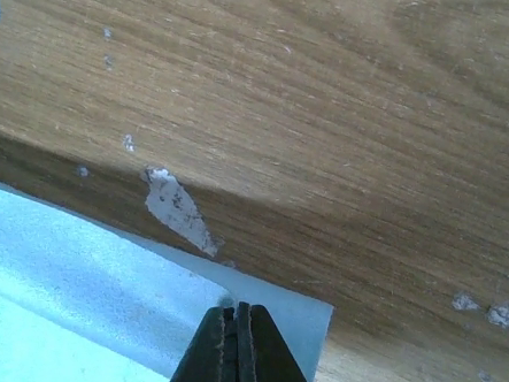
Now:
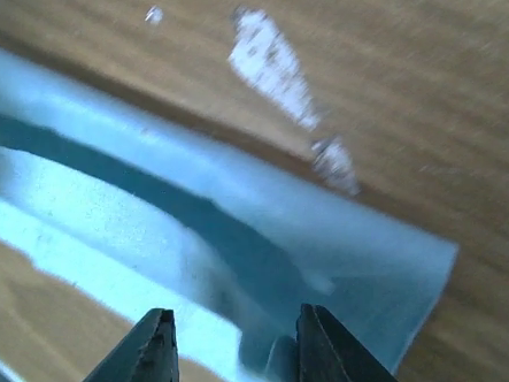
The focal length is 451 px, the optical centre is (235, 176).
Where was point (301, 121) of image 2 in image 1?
[205, 249]
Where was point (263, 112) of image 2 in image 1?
[174, 244]
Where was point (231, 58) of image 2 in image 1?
[146, 203]
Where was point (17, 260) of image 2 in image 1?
out of view
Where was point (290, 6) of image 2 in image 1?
[186, 165]
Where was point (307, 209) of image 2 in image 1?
hidden
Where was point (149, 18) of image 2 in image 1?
[78, 173]
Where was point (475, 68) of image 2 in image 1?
[320, 208]
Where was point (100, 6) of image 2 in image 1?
[36, 163]
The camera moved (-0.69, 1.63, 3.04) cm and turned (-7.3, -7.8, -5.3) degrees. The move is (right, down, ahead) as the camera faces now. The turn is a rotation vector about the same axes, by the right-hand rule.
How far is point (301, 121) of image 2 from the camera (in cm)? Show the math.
Same point in image 1: (205, 249)
Lens distortion: small
With the camera's turn undone = (205, 249) rotated by (7.3, 7.8, 5.3) degrees = (263, 191)
Shift in y = 191 − 121 = 70 px
Pixels from centre = 191 − 176 = 15 px
Depth = (focal length × move down − pixels from centre × move ahead) ÷ shift = (451 × 1.63 − 15 × 3.04) ÷ 70 = (735.13 − 45.6) ÷ 70 = 689.53 ÷ 70 = 9.9 cm
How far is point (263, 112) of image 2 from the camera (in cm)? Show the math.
Same point in image 1: (174, 244)
Lens distortion: small
With the camera's turn undone = (174, 244) rotated by (7.3, 7.8, 5.3) degrees = (233, 183)
Shift in y = 183 − 112 = 71 px
Pixels from centre = 183 − 176 = 7 px
Depth = (focal length × move down − pixels from centre × move ahead) ÷ shift = (451 × 1.63 − 7 × 3.04) ÷ 71 = (735.13 − 21.28) ÷ 71 = 713.85 ÷ 71 = 10.1 cm
